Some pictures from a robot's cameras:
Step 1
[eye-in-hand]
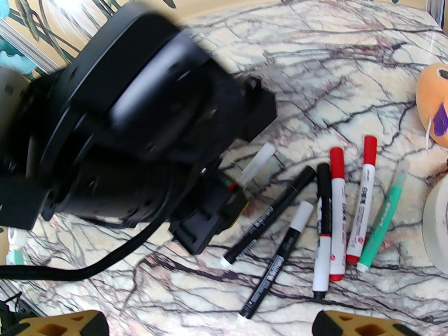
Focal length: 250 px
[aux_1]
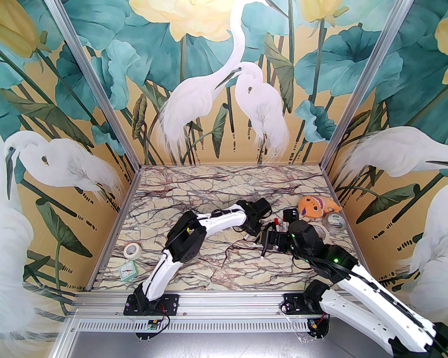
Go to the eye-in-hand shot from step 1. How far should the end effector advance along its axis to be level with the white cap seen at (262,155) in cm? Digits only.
21.2
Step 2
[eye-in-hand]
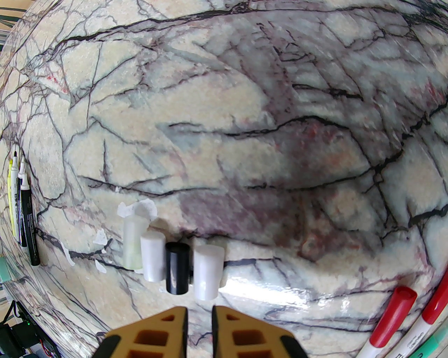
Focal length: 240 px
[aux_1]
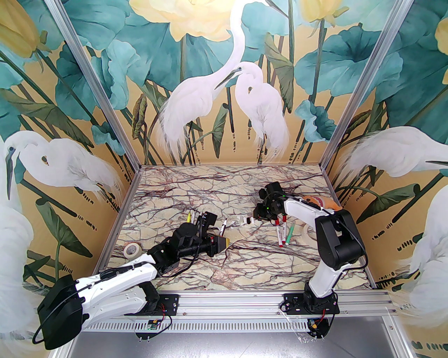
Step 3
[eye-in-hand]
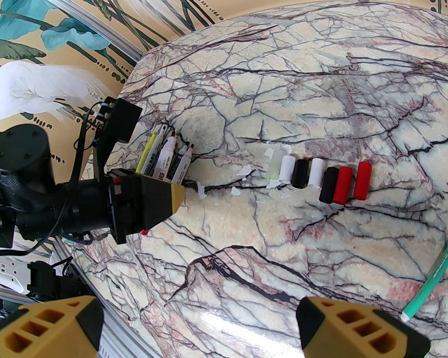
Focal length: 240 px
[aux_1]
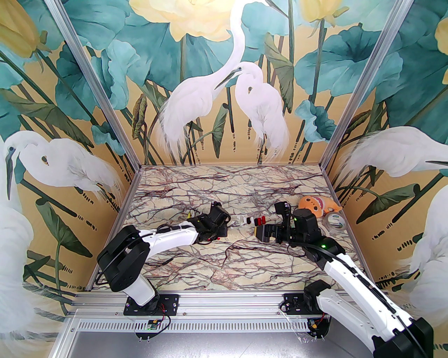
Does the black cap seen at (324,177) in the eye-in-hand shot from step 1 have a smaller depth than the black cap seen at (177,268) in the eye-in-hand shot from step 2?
No.
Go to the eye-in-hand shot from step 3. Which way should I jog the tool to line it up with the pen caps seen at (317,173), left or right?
right
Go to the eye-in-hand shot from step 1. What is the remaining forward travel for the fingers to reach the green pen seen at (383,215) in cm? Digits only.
11.5
